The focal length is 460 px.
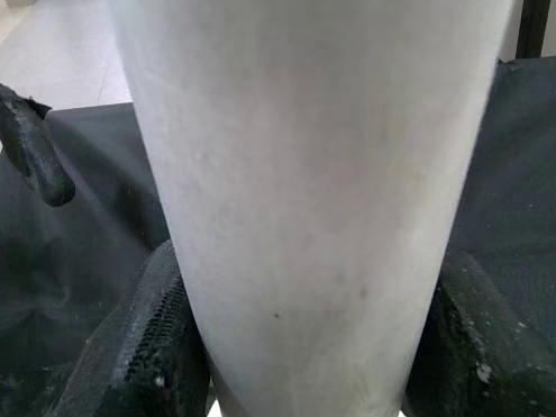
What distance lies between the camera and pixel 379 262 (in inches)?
2.04

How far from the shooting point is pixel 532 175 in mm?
276

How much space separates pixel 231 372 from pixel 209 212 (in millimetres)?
26

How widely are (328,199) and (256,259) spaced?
0.034 ft

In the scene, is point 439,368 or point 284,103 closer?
point 284,103

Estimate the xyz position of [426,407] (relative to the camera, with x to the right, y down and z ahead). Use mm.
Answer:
(22, 30, 71)

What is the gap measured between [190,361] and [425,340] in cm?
3.5

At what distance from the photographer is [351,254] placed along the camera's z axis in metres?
0.050

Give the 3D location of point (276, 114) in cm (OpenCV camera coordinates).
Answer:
(0.0, -1.0, 4.6)

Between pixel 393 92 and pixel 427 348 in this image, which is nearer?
pixel 393 92

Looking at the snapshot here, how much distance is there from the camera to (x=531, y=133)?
0.998 ft

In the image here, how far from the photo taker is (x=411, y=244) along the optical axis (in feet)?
0.173

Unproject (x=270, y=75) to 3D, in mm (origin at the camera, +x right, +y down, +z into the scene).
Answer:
(-1, -13, 44)

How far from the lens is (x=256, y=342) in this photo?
57mm

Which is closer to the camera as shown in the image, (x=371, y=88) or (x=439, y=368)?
(x=371, y=88)

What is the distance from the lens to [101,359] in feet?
0.197

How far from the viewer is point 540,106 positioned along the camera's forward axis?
1.067 feet

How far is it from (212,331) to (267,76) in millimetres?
35

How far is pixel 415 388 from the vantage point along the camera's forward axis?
0.243 ft

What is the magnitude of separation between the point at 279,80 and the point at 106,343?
0.043 m

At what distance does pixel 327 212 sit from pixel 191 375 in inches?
1.31
